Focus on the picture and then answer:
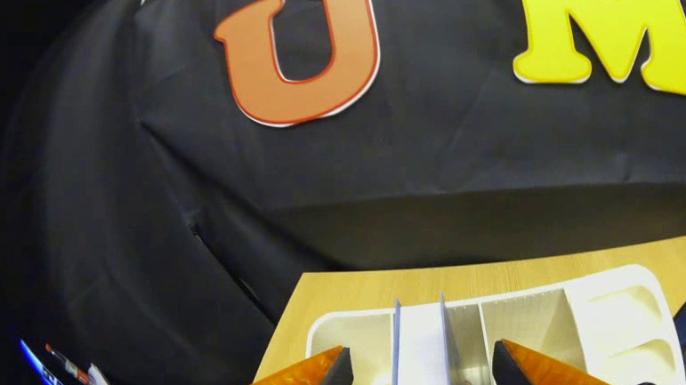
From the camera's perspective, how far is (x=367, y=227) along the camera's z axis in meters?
0.479

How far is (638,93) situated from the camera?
202 mm

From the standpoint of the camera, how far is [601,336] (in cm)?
12.7

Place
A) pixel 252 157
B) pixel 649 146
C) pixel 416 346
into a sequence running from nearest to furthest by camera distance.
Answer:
pixel 416 346 → pixel 649 146 → pixel 252 157

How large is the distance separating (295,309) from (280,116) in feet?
1.319

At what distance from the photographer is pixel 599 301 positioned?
14.8cm

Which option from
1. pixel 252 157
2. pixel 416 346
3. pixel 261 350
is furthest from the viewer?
pixel 261 350

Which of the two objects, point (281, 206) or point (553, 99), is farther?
point (281, 206)

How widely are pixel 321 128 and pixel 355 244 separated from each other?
0.241 metres

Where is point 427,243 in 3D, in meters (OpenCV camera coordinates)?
(0.141, 0.097, 0.456)

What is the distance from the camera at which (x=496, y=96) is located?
0.306 meters

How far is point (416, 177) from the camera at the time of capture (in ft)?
1.314

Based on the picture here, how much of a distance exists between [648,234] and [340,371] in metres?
0.564

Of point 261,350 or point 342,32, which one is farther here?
point 261,350

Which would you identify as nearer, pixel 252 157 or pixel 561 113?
pixel 561 113

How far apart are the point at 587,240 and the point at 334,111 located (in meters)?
0.474

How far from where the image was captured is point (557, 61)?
0.248m

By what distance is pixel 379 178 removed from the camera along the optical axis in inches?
16.66

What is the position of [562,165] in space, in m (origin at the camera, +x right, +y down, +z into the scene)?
(0.294, -0.054, 0.304)

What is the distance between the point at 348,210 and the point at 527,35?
1.321 ft

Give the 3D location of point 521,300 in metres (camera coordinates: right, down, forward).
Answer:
(0.147, 0.103, 0.187)

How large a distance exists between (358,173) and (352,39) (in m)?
0.227

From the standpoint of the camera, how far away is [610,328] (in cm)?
12.8
